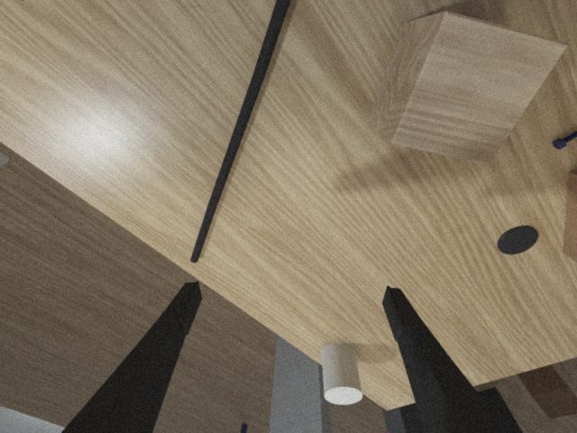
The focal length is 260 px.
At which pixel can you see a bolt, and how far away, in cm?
(563,142), 13.9 cm

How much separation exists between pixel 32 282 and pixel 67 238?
55.0 cm

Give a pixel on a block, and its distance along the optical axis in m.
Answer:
[460, 85], 0.093 m

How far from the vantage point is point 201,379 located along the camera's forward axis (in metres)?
2.251

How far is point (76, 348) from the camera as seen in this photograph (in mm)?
2068

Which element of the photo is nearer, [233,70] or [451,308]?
[233,70]

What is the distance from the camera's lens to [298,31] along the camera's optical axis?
0.122 meters

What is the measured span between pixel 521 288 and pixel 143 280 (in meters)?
1.806

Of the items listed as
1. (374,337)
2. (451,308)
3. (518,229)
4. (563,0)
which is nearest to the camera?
(563,0)

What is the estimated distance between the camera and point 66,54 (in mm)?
131

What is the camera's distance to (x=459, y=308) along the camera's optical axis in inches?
8.68

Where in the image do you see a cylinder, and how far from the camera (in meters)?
(341,374), 0.231 meters

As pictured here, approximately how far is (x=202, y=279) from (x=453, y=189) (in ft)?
0.642

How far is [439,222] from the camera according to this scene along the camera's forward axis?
175 mm

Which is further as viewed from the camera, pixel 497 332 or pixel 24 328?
pixel 24 328

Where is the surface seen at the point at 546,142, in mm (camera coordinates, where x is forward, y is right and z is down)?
(144, 144, -41)

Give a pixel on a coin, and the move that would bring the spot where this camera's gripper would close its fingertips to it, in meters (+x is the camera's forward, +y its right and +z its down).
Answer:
(517, 240), offset (0.064, 0.157, -0.017)

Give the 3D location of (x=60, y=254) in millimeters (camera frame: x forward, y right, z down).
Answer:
(1515, -1339, 225)

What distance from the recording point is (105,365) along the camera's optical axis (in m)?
2.196

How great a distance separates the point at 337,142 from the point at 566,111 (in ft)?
0.390

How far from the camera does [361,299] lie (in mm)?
220
